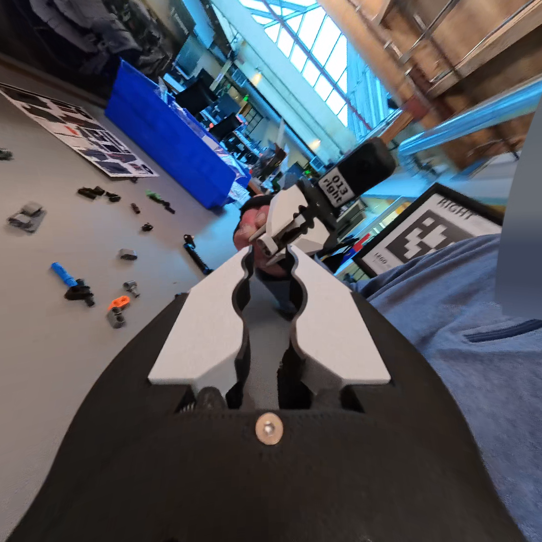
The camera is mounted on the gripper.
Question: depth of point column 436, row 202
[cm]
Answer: 62.5

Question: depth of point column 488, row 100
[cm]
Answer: 222.1

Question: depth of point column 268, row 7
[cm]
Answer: 475.5

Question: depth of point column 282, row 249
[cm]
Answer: 16.5

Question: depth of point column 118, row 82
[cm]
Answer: 42.1

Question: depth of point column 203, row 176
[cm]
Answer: 47.4

